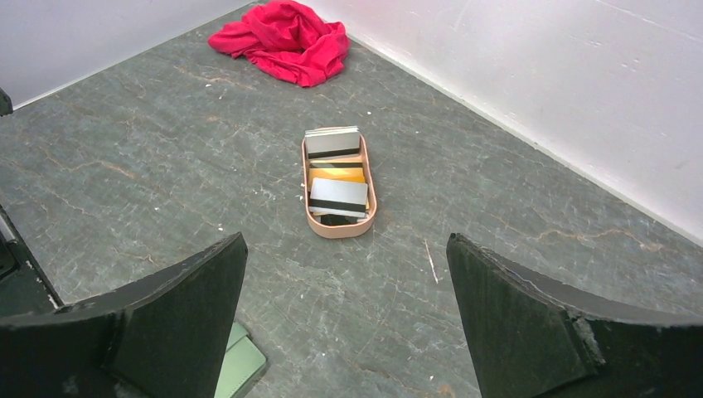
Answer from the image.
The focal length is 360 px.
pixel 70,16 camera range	27.0 in.
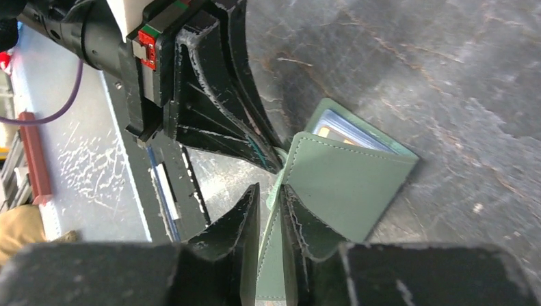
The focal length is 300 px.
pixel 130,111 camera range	7.0 in.
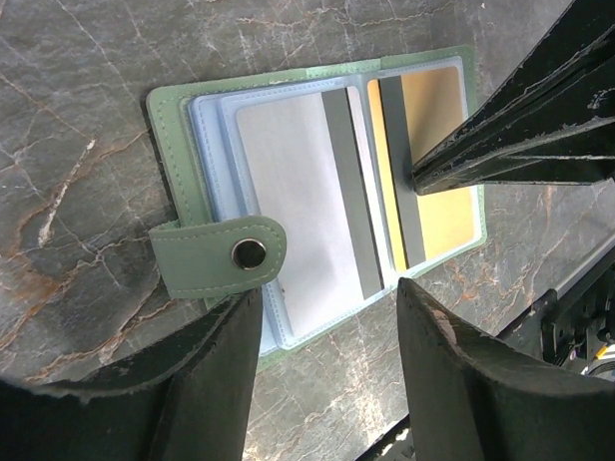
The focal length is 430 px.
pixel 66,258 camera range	5.0 in.
